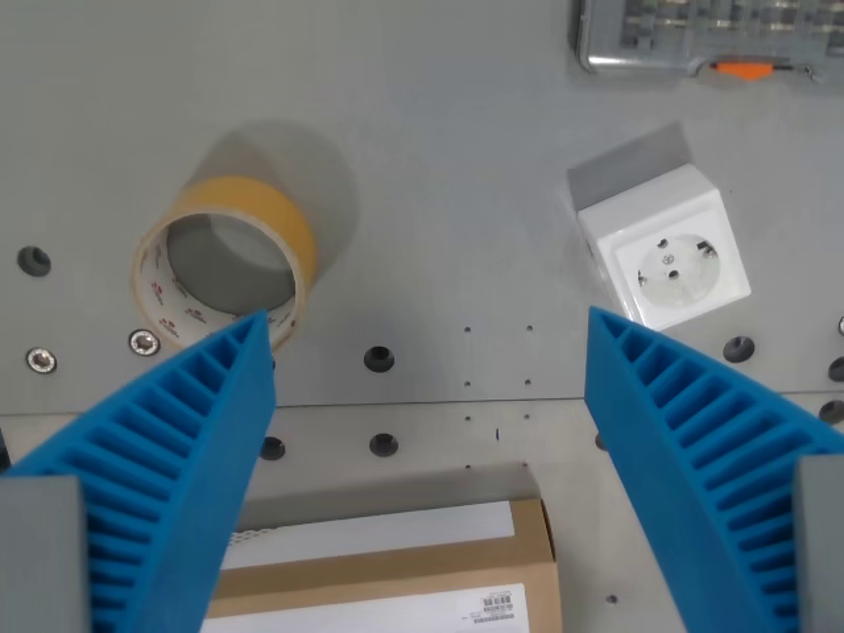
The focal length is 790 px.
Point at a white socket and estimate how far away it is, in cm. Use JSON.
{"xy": [661, 238], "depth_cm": 38.7}
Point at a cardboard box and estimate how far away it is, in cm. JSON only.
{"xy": [467, 567], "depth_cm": 46.7}
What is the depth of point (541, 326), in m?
0.463
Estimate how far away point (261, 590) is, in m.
0.469
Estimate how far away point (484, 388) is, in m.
0.481
